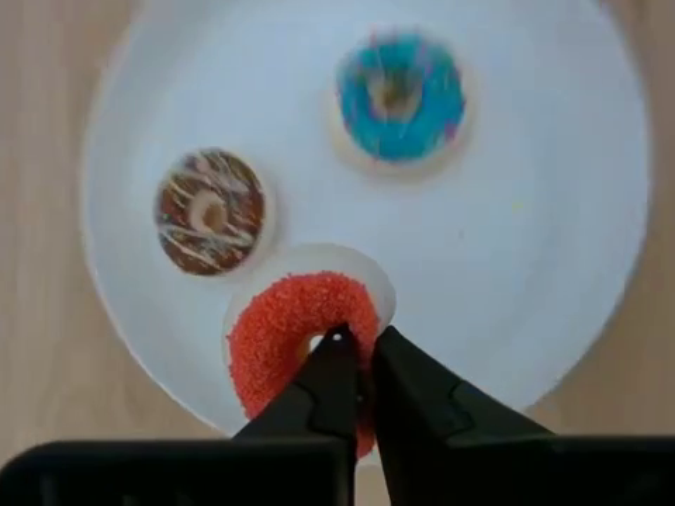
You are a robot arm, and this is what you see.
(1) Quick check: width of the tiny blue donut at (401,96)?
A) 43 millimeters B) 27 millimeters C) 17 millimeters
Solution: A)
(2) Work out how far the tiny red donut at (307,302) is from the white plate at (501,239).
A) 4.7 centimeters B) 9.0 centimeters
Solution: B)
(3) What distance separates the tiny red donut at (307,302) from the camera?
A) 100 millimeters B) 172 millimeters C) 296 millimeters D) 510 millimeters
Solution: A)
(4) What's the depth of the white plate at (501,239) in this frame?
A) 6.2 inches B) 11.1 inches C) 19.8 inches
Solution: A)
